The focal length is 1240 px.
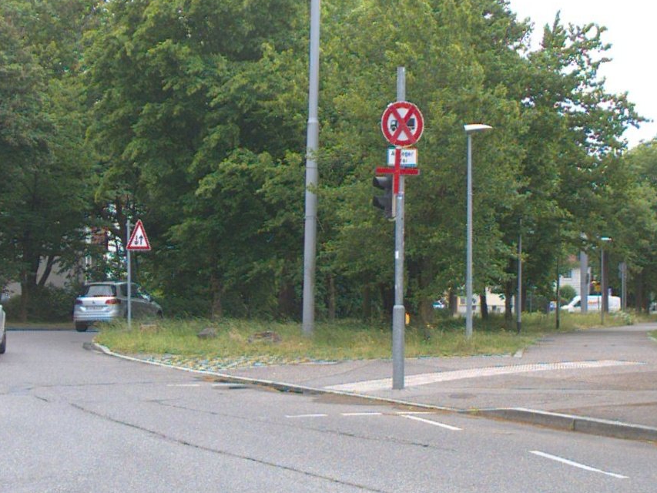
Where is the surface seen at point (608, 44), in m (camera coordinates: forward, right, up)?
(46.27, 10.20, 7.00)

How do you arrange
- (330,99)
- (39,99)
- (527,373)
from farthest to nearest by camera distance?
(39,99) > (330,99) > (527,373)

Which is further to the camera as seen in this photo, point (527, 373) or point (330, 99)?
point (330, 99)

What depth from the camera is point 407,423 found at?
13312mm

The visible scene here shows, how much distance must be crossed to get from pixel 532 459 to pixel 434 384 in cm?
661

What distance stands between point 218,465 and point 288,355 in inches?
497

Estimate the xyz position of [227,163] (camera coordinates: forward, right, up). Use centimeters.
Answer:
(3400, -277, 215)

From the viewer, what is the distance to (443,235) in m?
25.0

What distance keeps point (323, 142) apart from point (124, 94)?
599 cm

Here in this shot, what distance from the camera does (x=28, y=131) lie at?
41385 mm

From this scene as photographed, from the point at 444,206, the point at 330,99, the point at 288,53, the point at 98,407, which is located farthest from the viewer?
the point at 288,53

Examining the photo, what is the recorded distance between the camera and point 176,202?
33.3 m

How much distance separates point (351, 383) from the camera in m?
17.9

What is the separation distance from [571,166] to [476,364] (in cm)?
2486

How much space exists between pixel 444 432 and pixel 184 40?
23.3 meters

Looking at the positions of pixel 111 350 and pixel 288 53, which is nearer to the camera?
pixel 111 350

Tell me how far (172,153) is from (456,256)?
381 inches

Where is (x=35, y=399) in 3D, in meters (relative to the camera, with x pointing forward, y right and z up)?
(15.17, -3.62, -1.80)

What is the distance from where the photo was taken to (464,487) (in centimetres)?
924

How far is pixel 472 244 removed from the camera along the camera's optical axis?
84.6 feet

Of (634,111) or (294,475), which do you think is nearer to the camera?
(294,475)

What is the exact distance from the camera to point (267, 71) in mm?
29601

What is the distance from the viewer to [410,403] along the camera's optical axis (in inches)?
615
